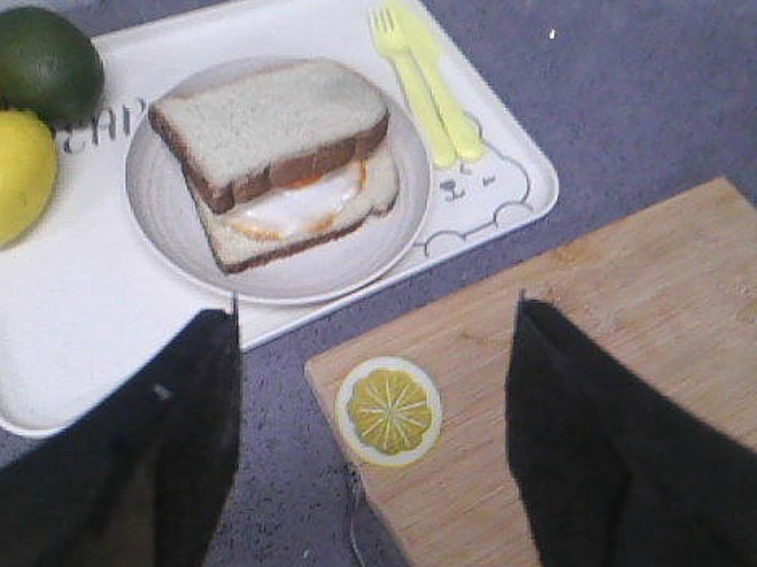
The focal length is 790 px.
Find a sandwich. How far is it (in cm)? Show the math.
Position in the image: (282, 153)
Endpoints: (189, 189), (386, 123)
Size in the image = √((386 - 189)² + (189 - 123)²) = 208 px
Real size ≈ 12.8 cm
Distance from the camera = focal length × real size / size in the image = 790 × 12.8 / 208 = 48.6 cm
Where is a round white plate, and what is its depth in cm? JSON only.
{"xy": [332, 269], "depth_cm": 49.0}
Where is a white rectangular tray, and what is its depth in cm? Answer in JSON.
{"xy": [68, 310], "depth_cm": 45.3}
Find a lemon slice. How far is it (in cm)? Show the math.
Position in the image: (387, 403)
Endpoints: (350, 372), (427, 450)
Size in the image = √((427 - 350)² + (450 - 372)²) = 110 px
Real size ≈ 5.7 cm
Distance from the camera = focal length × real size / size in the image = 790 × 5.7 / 110 = 40.9 cm
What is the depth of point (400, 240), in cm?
49.6
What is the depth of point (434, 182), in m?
0.545
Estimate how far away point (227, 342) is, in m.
0.108
